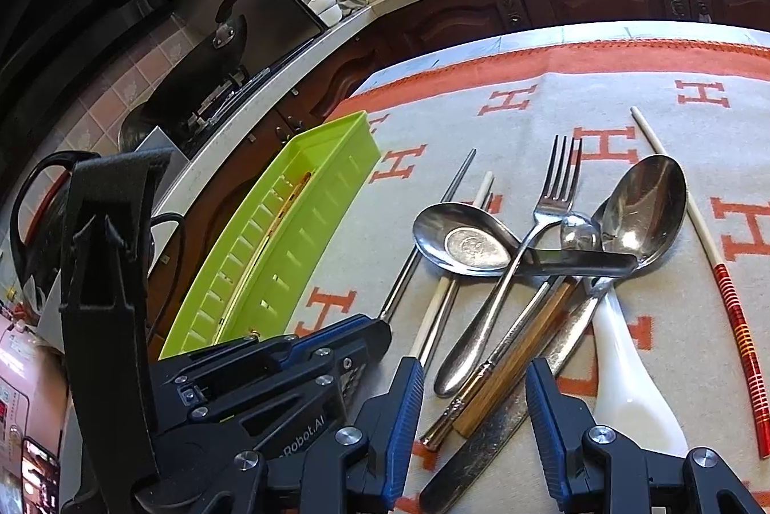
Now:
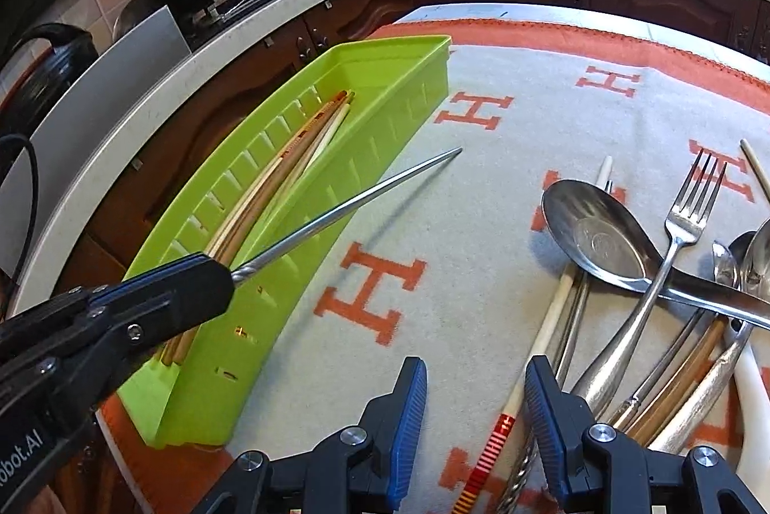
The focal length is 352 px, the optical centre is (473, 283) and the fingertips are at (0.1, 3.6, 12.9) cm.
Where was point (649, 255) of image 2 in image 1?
[510, 244]
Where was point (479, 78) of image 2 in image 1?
[404, 134]
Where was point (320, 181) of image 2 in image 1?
[279, 251]
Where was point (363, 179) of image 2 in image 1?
[316, 241]
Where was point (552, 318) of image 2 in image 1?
[430, 312]
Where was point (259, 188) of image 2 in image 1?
[255, 262]
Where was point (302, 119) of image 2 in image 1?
[279, 202]
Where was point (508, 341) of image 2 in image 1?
[403, 335]
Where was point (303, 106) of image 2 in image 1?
[278, 192]
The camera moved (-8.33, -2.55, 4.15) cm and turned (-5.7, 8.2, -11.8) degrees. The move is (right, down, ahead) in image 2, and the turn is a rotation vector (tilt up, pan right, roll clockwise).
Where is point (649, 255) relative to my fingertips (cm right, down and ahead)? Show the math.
Match in image 1: (510, 244)
Lens distortion: too large to triangulate
Estimated depth ~ 14.7 cm
Right of the camera ~ 8.1 cm
Down from the camera ~ -1.3 cm
Offset = (right, down, depth) - fingertips = (8.1, -1.3, 14.7) - (0.1, 3.6, 12.9) = (8.0, -4.9, 1.8) cm
Is that point where the fingertips would close? no
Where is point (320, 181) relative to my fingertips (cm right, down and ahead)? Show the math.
Match in image 1: (279, 251)
Lens distortion: too large to triangulate
Estimated depth ~ 15.5 cm
Right of the camera ~ -7.4 cm
Down from the camera ~ -4.9 cm
Offset = (right, down, depth) - fingertips = (-7.4, -4.9, 15.5) - (0.1, 3.6, 12.9) = (-7.5, -8.5, 2.6) cm
Is that point where the fingertips would close? no
